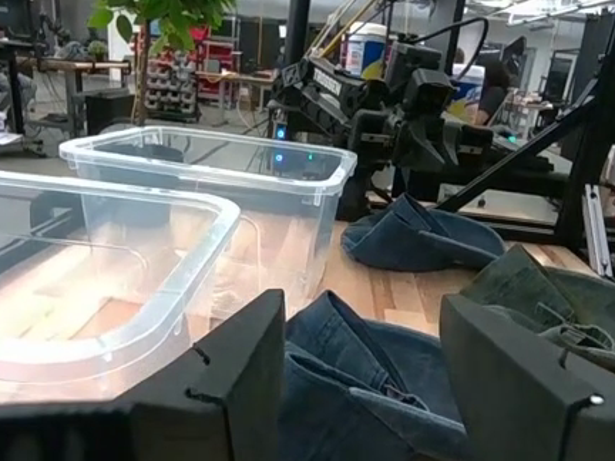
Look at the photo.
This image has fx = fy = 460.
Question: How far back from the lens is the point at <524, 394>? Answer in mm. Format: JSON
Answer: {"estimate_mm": 69}

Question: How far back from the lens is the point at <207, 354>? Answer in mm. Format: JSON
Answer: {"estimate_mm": 73}

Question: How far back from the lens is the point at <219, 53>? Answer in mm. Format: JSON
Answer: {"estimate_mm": 3880}

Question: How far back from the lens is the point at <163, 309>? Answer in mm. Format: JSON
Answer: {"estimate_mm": 214}

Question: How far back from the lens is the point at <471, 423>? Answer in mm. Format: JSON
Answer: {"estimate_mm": 88}

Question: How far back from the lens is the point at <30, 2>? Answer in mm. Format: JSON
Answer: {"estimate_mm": 3348}

